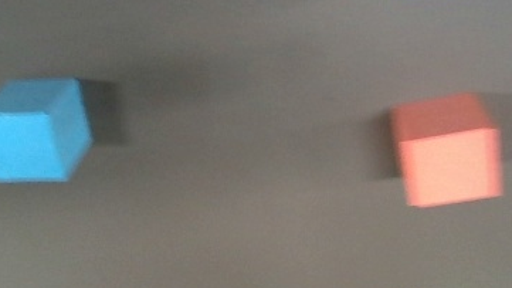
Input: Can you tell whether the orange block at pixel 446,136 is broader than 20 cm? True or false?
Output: false
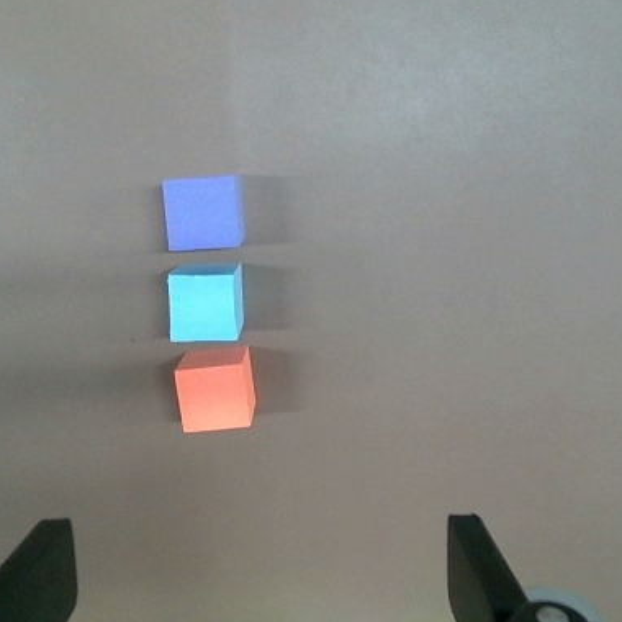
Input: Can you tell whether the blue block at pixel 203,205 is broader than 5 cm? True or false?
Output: true
